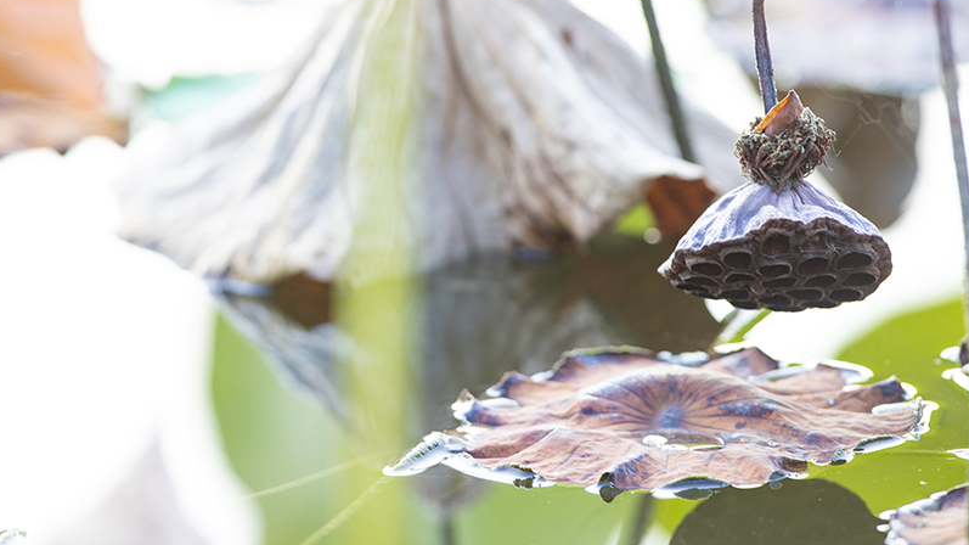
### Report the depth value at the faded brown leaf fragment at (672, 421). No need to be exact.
0.75 m

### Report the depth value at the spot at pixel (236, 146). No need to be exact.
1.15 m

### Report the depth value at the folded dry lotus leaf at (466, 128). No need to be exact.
1.09 m

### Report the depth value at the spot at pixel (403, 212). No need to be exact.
1.05 m

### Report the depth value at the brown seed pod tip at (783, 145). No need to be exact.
0.64 m

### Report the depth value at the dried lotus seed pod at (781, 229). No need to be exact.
0.63 m

